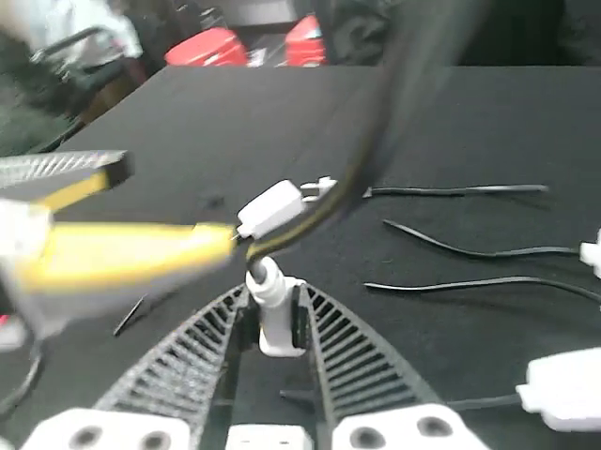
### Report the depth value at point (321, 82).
0.508 m

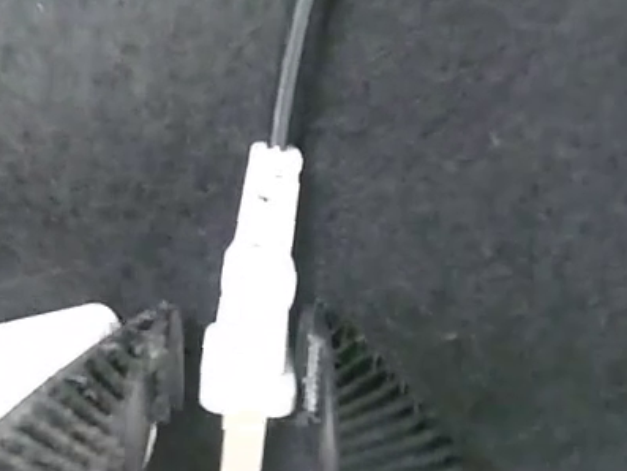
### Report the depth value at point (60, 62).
0.110 m

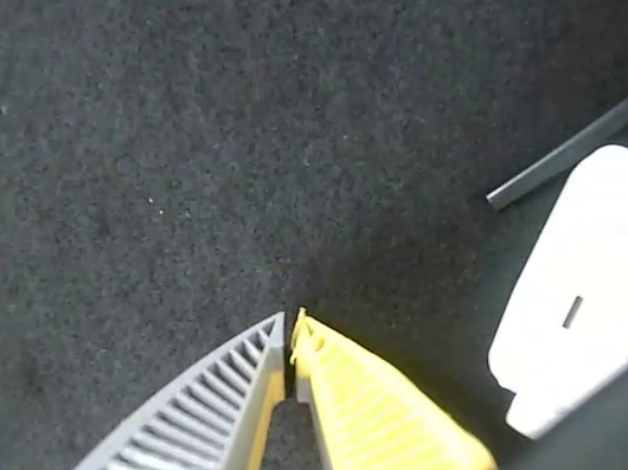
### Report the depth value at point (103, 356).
0.140 m

